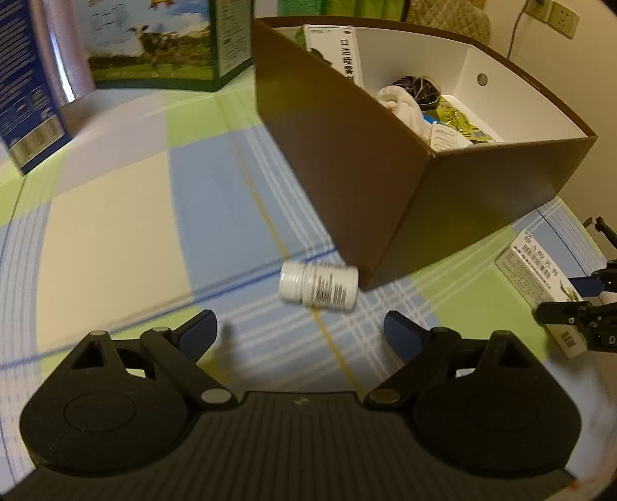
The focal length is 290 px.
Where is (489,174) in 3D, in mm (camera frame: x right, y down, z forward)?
(96, -36, 122)

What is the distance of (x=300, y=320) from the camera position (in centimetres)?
18.0

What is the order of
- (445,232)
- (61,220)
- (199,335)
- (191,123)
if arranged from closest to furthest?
(199,335)
(445,232)
(61,220)
(191,123)

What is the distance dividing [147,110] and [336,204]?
11.90 inches

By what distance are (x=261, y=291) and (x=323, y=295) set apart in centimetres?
4.4

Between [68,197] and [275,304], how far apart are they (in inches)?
9.70

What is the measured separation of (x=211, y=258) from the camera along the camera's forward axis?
20.0cm

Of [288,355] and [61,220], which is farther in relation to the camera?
[61,220]

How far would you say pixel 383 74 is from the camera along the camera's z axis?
0.322 meters

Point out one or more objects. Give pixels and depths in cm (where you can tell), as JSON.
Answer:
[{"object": "white bottle", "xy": [317, 284], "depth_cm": 17.0}, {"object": "upright white-and-green carton", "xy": [339, 53], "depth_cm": 23.7}, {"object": "blue carton", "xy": [23, 93]}]

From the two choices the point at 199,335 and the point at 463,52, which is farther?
the point at 463,52

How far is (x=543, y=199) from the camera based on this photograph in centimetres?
24.3

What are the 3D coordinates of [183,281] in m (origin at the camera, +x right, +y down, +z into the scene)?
(-0.083, 0.025, 0.189)

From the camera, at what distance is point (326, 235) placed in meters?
0.218

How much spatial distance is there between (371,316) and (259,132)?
0.711 feet

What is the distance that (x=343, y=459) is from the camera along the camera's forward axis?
0.042 meters

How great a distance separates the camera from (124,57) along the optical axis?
1.005 feet

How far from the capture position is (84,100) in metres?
0.348
